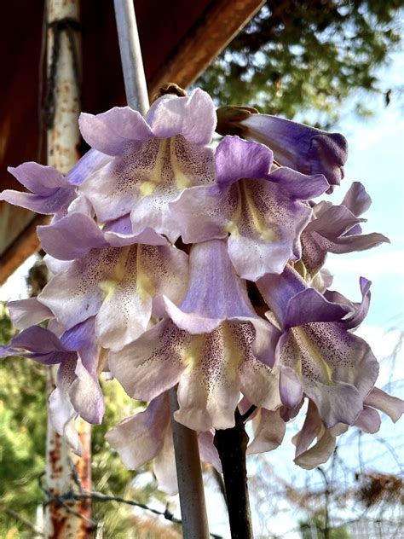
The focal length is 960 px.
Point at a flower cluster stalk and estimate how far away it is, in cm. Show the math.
Location: (236, 477)
Opposite edges: (236, 408), (241, 538)
Span in pixels = √((241 − 236)² + (538 − 408)²) = 130 px
Actual span ≈ 4.0 cm
Depth = focal length × actual span / span in pixels = 960 × 4.0 / 130 = 29.5 cm
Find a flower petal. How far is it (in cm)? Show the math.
Location: (211, 379)
Opposite edges: (198, 430), (226, 322)
Span in pixels = √((226 − 198)² + (430 − 322)²) = 112 px
Actual span ≈ 3.4 cm
Depth = focal length × actual span / span in pixels = 960 × 3.4 / 112 = 29.1 cm
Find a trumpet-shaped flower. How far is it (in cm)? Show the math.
Location: (204, 347)
Opposite edges: (185, 424), (224, 241)
Span in pixels = √((224 − 185)² + (424 − 241)²) = 187 px
Actual span ≈ 5.7 cm
Depth = focal length × actual span / span in pixels = 960 × 5.7 / 187 = 29.3 cm
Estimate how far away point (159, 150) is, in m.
0.327
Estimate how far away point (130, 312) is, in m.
0.294
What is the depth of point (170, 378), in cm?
29.6
